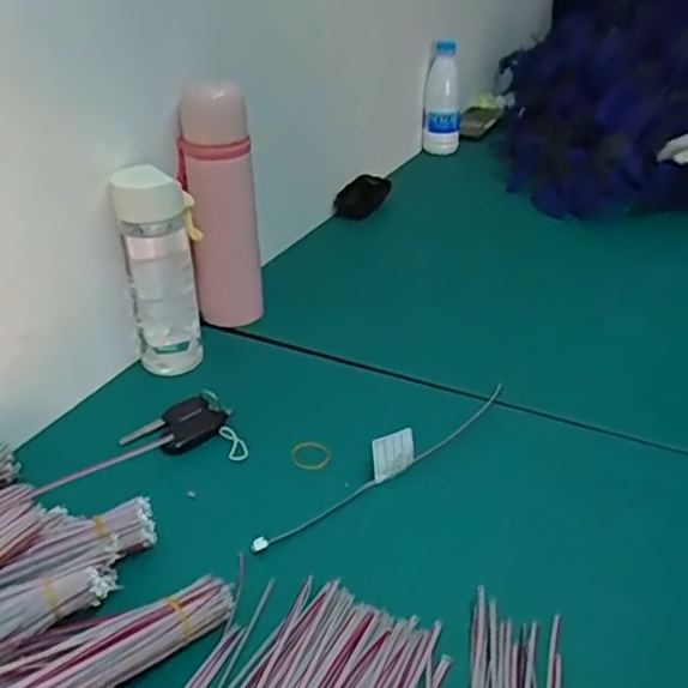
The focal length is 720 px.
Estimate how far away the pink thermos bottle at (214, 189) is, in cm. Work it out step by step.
Opposite edges: (207, 82), (228, 328)
Actual size ≈ 24.6 cm
Size in the image = √((228 - 207)² + (328 - 82)²) = 247 px
Depth = focal length · actual size / size in the image = 720 · 24.6 / 247 = 71.7 cm
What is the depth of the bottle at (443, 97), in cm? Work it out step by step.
Opposite edges: (444, 39), (440, 155)
Actual size ≈ 19.5 cm
Size in the image = √((444 - 440)² + (155 - 39)²) = 116 px
Depth = focal length · actual size / size in the image = 720 · 19.5 / 116 = 121.0 cm
